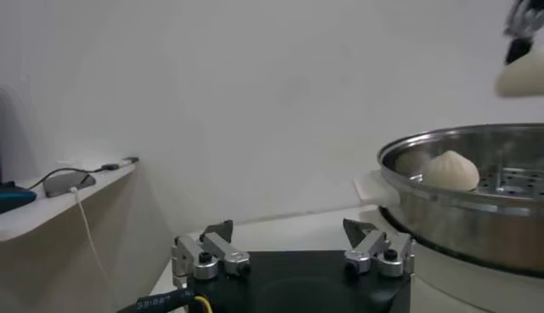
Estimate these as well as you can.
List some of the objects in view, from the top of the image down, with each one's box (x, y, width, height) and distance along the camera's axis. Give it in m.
1. metal steamer pot: [355, 123, 189, 154], 0.239 m
2. white wall shelf: [0, 164, 135, 78], 0.415 m
3. teal object: [0, 186, 37, 27], 0.477 m
4. white charging cable: [70, 187, 49, 124], 0.820 m

